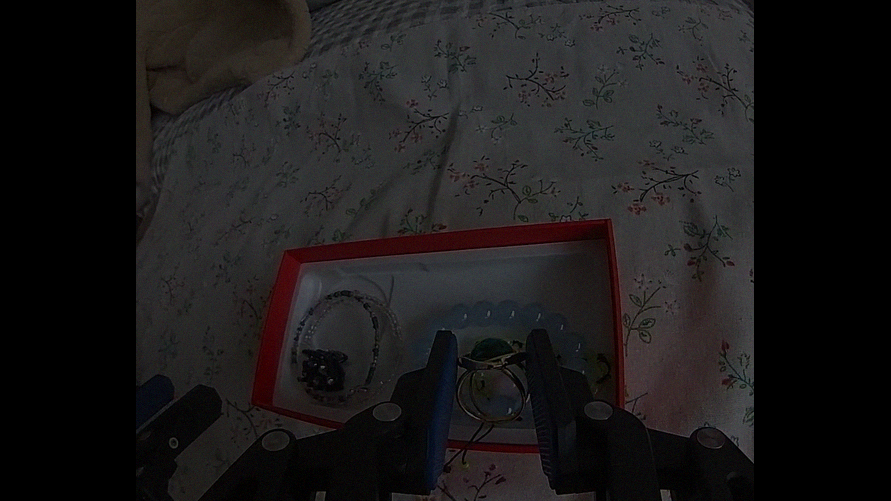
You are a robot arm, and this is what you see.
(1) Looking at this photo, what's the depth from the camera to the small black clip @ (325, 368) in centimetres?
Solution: About 17.0 centimeters.
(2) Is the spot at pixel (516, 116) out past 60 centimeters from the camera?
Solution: No.
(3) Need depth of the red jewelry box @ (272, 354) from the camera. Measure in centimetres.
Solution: About 18.6 centimeters.
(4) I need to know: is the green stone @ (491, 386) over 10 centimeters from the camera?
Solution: Yes.
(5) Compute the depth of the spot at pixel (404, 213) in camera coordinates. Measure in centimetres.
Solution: About 26.0 centimeters.
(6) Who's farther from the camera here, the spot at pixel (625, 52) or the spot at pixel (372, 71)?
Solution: The spot at pixel (372, 71).
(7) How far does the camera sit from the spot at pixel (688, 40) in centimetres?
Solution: About 23.7 centimeters.
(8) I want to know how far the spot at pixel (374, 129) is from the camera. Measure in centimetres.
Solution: About 34.4 centimeters.
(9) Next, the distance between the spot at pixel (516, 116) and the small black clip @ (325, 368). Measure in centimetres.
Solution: About 23.6 centimeters.
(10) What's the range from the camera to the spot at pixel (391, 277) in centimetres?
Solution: About 19.5 centimeters.
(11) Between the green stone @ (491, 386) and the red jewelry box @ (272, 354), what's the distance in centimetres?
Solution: About 12.6 centimeters.
